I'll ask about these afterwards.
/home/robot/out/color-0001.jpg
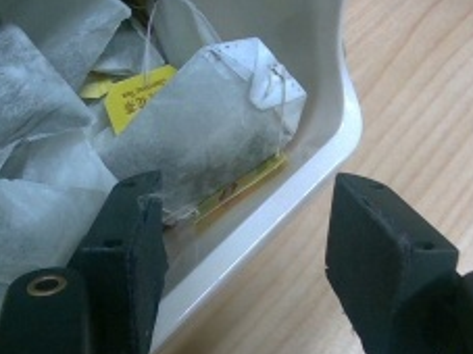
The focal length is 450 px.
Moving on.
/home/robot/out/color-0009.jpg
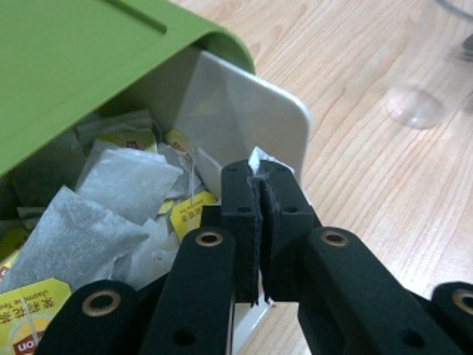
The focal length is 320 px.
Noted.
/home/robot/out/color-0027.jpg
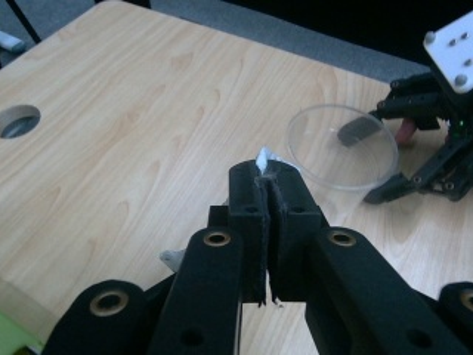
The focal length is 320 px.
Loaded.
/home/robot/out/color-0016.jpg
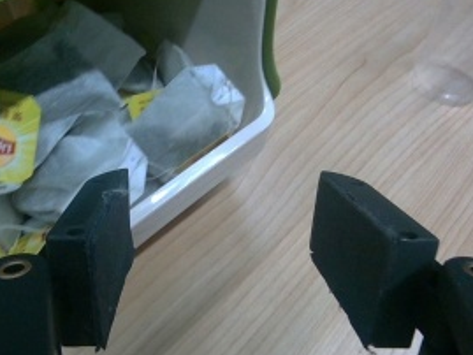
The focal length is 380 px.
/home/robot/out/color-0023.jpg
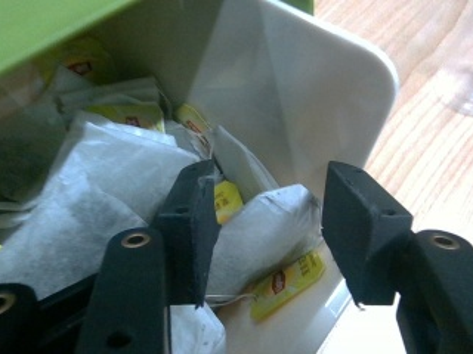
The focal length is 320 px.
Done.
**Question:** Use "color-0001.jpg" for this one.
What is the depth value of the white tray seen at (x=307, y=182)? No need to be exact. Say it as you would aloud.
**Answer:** One hundred six millimetres.

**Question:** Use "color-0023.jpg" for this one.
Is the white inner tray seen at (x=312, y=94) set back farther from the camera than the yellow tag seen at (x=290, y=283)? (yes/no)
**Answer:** No.

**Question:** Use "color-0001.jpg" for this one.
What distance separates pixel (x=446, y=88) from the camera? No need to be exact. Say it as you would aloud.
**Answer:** Two hundred ten millimetres.

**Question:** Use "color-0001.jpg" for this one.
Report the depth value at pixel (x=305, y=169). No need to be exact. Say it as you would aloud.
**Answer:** One hundred ten millimetres.

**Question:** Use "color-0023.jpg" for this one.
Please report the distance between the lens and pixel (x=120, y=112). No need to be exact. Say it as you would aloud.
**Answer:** One hundred thirty-nine millimetres.

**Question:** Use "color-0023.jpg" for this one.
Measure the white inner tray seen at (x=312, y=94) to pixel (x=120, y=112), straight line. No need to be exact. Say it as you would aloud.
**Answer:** Eighty-seven millimetres.

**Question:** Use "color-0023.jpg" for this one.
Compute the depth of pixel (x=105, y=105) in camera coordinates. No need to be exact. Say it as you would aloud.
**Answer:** One hundred thirty-nine millimetres.

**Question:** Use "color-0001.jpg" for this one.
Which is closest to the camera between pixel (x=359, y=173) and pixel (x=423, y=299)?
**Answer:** Pixel (x=423, y=299).

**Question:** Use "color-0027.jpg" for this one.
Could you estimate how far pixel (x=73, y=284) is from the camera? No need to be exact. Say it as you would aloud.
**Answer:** Two hundred forty-four millimetres.

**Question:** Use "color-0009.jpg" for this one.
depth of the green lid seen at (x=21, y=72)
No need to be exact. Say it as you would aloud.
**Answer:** One hundred six millimetres.

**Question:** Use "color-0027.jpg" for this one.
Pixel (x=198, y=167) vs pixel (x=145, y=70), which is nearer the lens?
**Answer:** Pixel (x=198, y=167).

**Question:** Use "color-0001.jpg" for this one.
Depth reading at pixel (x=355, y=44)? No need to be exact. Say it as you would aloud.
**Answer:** Two hundred twenty millimetres.

